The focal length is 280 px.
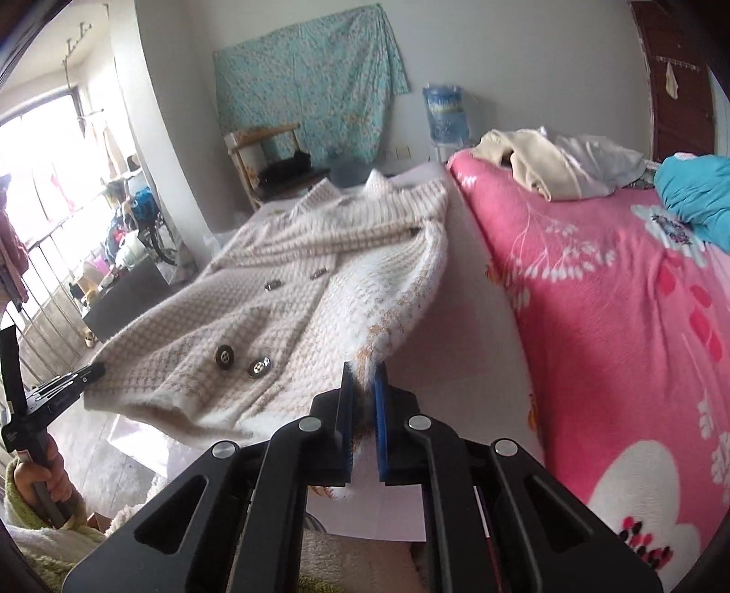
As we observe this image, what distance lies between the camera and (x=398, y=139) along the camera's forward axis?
167.6 centimetres

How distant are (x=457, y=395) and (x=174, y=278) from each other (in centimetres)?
206.6

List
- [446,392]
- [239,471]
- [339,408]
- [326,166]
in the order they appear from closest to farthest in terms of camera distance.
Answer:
[239,471]
[339,408]
[446,392]
[326,166]

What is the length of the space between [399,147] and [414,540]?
6.598ft

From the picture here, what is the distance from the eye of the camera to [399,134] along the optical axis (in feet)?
5.422

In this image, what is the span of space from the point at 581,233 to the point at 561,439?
30.7cm

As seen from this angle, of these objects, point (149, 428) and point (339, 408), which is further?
point (149, 428)

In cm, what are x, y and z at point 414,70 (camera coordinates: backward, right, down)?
(-133.3, 34.5, -149.4)

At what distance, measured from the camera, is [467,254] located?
36.2 centimetres

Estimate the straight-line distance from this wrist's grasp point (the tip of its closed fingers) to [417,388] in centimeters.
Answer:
13.4

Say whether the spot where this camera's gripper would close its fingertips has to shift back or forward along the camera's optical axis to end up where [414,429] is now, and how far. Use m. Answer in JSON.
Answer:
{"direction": "back", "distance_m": 0.056}

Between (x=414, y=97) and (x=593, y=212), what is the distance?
5.325ft

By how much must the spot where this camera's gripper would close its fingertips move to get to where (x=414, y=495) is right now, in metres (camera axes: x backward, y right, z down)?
(-0.054, 0.041, 0.118)

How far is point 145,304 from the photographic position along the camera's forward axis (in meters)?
1.225

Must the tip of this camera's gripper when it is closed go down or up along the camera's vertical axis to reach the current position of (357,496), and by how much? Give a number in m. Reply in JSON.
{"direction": "down", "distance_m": 0.125}

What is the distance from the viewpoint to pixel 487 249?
387mm

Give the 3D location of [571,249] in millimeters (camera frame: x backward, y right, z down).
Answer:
(-286, 274, -68)

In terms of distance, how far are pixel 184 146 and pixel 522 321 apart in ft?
6.224

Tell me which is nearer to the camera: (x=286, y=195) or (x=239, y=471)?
(x=239, y=471)

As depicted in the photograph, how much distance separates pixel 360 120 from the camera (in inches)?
62.76

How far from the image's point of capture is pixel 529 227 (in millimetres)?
352

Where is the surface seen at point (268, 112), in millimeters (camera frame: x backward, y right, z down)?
(-1555, -648, -1319)

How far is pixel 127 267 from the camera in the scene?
3.758ft

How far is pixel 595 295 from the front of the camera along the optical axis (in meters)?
0.222

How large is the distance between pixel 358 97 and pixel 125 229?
187.5 cm

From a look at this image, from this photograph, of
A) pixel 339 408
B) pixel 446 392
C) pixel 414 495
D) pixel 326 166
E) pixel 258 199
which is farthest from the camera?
pixel 326 166

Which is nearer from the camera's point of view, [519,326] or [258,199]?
[519,326]
